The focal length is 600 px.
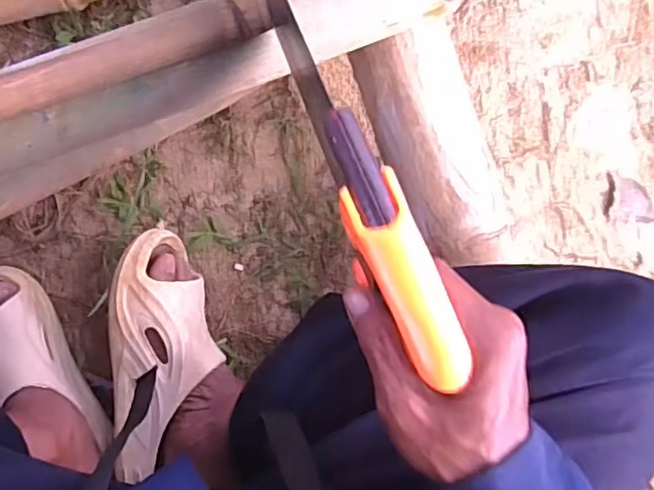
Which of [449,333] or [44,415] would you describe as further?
[44,415]

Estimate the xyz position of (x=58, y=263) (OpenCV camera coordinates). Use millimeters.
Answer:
(-293, 20, 623)

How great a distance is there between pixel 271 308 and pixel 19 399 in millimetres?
267

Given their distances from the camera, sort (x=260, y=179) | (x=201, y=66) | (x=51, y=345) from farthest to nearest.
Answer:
(x=260, y=179) → (x=51, y=345) → (x=201, y=66)

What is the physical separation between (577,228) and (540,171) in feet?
0.239

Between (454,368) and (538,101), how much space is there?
491 millimetres

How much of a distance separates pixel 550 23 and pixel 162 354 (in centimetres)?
55.6

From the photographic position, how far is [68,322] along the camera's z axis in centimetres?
62.5

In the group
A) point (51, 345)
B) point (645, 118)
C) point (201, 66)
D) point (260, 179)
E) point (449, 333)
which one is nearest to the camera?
point (449, 333)

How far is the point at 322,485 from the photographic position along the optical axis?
40.5 cm

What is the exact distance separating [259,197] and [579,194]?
13.82 inches

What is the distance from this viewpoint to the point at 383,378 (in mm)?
307

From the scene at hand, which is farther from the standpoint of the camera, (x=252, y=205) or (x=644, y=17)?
(x=644, y=17)

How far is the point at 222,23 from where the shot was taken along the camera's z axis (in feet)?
1.321

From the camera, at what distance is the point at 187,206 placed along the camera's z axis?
652 millimetres

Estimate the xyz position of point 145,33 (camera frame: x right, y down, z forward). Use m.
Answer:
(-0.129, -0.150, 0.402)

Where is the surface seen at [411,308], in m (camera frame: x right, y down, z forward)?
(0.039, 0.030, 0.306)

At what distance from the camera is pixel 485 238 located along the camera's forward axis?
1.852 feet

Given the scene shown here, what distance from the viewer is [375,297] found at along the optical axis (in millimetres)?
317

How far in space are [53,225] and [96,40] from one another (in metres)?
0.280

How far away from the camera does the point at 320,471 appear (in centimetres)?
41.2

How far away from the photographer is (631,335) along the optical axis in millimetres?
451

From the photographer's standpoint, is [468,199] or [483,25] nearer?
[468,199]
